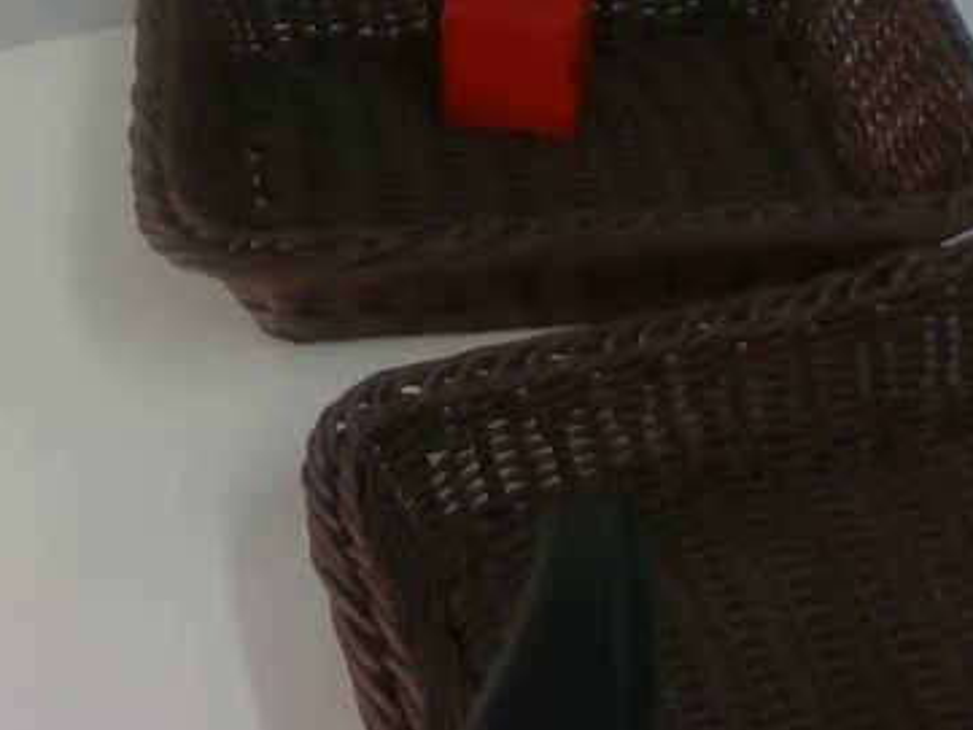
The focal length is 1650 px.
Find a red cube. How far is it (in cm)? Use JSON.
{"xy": [516, 39], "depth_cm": 59.1}
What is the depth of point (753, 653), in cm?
47.3
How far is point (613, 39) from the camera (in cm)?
66.6
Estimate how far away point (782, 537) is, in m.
0.50
